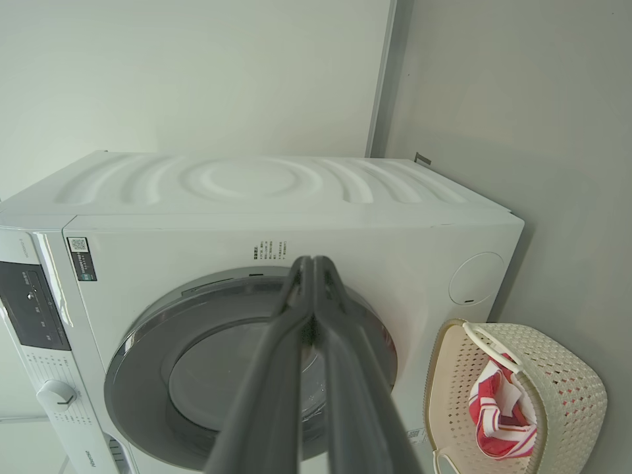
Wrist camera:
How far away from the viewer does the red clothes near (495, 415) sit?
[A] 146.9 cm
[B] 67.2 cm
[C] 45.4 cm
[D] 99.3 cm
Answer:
[C]
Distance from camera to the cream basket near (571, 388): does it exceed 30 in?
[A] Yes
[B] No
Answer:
[B]
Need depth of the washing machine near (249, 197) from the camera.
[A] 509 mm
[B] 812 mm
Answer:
[A]
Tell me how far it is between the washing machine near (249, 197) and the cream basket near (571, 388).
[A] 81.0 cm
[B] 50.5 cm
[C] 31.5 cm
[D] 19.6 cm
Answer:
[B]
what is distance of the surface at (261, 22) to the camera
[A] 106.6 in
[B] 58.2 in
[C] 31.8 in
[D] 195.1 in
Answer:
[C]
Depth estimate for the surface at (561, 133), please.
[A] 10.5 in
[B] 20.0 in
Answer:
[B]
